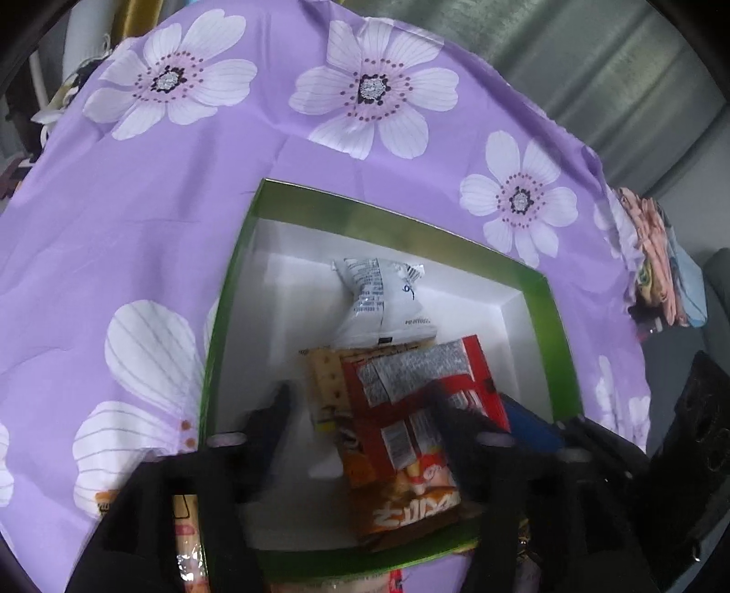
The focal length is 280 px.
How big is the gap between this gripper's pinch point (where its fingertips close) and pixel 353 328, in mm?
45

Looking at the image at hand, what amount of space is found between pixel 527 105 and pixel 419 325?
371 millimetres

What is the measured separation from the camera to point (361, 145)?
0.345 metres

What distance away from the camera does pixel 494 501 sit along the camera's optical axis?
0.050 meters

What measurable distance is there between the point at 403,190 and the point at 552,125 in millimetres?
268

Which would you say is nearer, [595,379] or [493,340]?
[493,340]

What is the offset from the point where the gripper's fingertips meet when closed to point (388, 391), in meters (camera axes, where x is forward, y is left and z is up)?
(0.007, -0.014, -0.005)

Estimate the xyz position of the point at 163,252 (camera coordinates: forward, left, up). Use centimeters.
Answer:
(15.9, 14.0, 4.2)

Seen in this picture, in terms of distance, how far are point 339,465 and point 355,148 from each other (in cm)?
37.8

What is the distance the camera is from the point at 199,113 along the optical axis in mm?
238

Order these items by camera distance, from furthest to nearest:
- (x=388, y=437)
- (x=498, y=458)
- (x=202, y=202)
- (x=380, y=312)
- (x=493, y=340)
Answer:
(x=493, y=340)
(x=202, y=202)
(x=380, y=312)
(x=388, y=437)
(x=498, y=458)

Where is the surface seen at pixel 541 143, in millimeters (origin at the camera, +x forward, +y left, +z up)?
(329, -293, 277)

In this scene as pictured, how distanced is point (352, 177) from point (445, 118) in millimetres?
176

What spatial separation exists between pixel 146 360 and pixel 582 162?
24.21 inches

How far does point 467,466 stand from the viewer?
70 millimetres

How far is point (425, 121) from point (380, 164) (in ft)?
0.306

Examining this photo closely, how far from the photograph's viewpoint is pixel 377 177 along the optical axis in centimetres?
32.3

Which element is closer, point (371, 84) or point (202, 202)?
point (202, 202)

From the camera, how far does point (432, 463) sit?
0.423 feet

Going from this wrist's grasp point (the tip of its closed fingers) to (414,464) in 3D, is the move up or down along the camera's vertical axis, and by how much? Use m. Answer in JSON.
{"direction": "down", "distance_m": 0.042}

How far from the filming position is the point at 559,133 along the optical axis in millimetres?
285

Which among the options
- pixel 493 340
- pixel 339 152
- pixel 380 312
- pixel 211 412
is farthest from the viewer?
pixel 339 152

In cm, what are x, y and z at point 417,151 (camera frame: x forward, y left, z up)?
(35.2, -7.9, 23.1)

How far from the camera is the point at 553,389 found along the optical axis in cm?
20.8

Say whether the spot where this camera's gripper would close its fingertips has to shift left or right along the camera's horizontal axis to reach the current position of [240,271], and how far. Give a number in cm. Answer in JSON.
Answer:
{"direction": "left", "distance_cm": 6.8}

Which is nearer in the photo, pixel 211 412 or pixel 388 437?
pixel 211 412

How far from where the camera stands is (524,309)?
10.15 inches
